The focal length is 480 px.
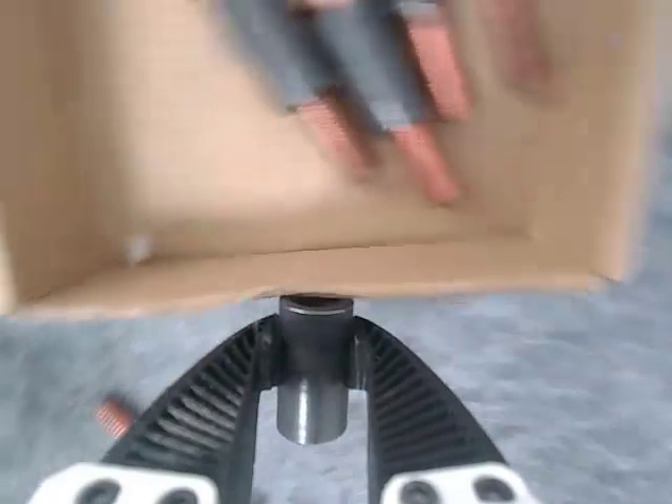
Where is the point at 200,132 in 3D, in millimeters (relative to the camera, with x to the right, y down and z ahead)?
(-45, -39, 161)

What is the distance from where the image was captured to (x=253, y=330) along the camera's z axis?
0.119 m

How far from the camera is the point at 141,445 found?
8.3 cm

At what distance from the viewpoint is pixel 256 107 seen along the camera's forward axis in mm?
157

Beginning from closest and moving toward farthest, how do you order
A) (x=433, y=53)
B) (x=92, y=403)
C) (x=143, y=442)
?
(x=143, y=442)
(x=433, y=53)
(x=92, y=403)

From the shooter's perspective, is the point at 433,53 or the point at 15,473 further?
the point at 15,473

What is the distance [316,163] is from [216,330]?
0.073 metres

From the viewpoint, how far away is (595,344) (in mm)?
160

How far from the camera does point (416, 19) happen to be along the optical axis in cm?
13.8

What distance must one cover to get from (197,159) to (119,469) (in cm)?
11.1

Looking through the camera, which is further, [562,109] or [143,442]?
[562,109]

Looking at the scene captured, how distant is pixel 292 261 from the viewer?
15.8cm

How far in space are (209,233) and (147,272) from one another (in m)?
0.025

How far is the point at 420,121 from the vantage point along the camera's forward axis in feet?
0.472

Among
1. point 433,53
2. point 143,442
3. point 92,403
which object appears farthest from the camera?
point 92,403

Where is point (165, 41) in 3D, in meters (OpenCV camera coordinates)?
(-0.054, -0.067, 0.155)

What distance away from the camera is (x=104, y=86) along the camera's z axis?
161mm

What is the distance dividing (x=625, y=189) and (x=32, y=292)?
6.65 inches

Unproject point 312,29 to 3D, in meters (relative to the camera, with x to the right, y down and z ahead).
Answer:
(-0.006, -0.064, 0.140)

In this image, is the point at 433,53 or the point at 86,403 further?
the point at 86,403

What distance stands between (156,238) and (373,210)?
0.259 ft

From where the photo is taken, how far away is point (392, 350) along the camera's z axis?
114 millimetres

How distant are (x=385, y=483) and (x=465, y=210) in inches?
3.97
